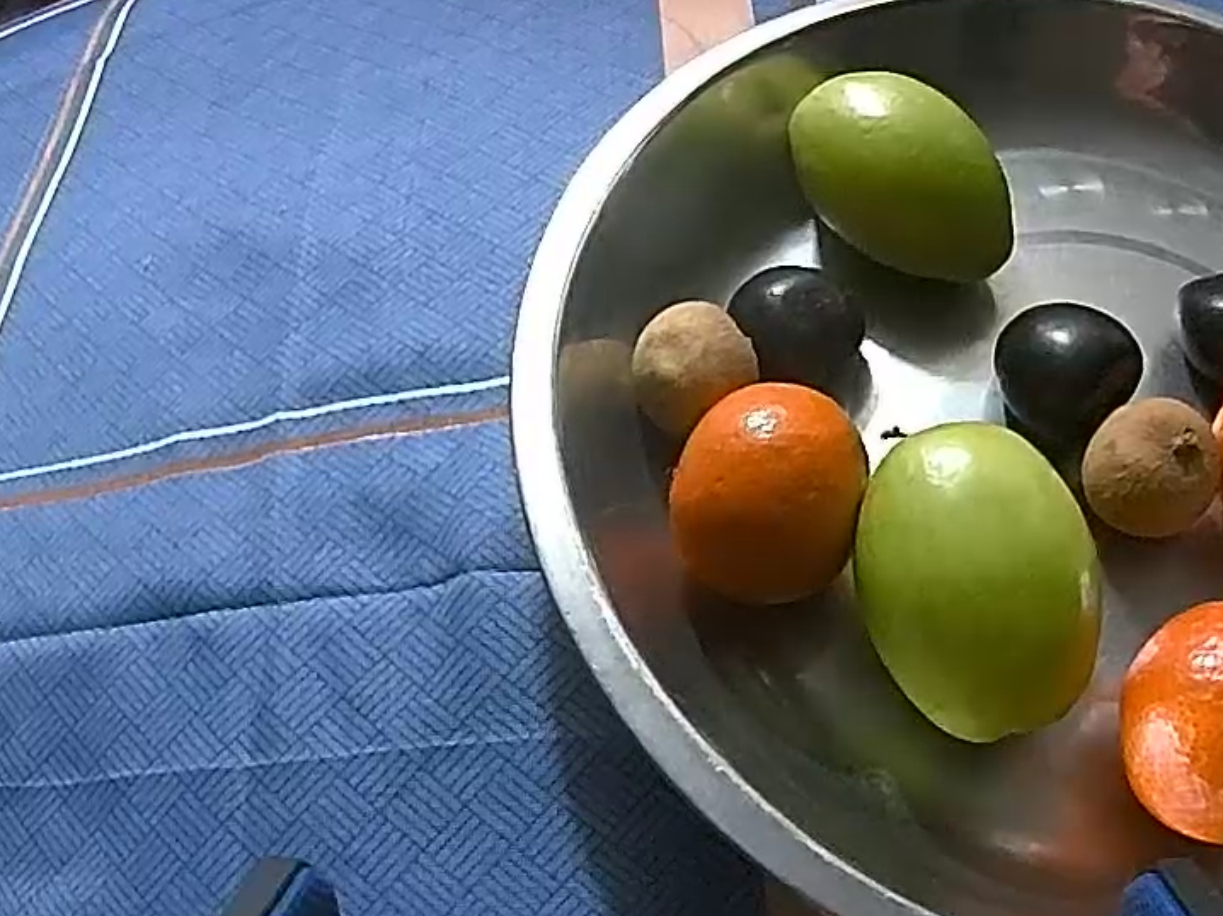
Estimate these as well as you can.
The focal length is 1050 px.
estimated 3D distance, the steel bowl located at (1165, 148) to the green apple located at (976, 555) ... 0.152 metres
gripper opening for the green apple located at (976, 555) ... 0.039 metres
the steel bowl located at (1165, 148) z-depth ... 0.233 metres
